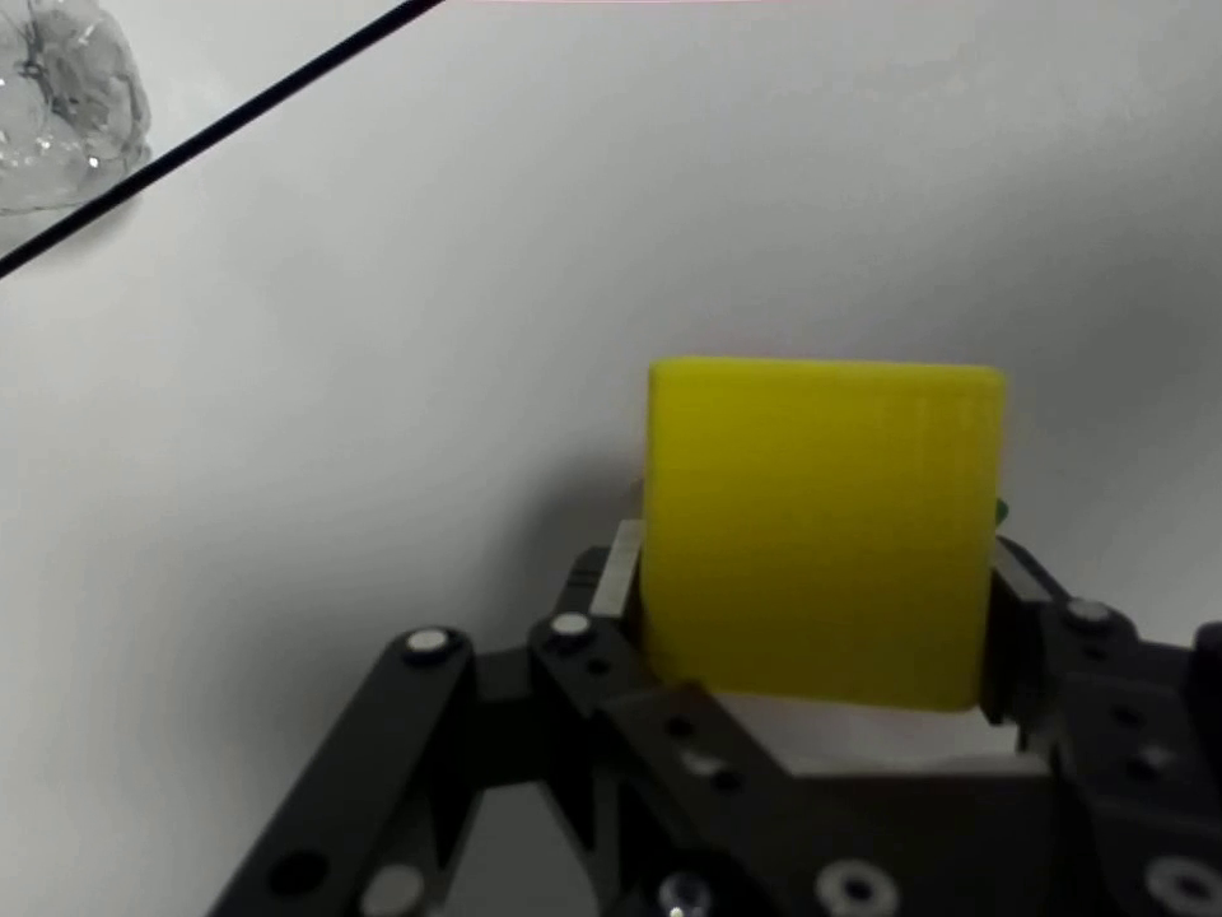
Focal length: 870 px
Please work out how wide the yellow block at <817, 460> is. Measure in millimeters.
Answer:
Somewhere near 53 millimeters.
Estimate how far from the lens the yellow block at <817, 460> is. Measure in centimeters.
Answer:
It's roughly 13.5 centimeters from the lens.
